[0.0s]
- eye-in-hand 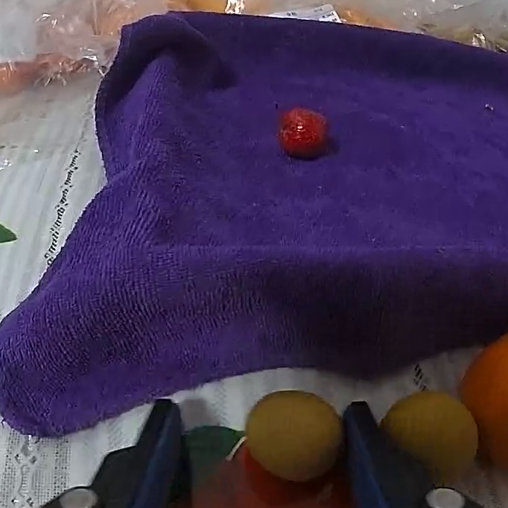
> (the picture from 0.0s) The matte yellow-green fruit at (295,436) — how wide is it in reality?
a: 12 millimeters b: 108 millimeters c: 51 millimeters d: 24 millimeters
d
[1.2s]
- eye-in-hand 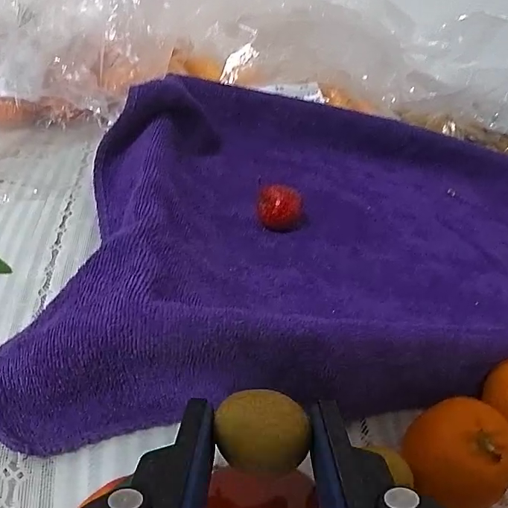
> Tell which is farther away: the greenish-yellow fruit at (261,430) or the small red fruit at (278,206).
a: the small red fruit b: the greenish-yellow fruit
a
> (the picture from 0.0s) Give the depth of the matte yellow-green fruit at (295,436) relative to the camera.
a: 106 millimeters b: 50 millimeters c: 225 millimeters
a
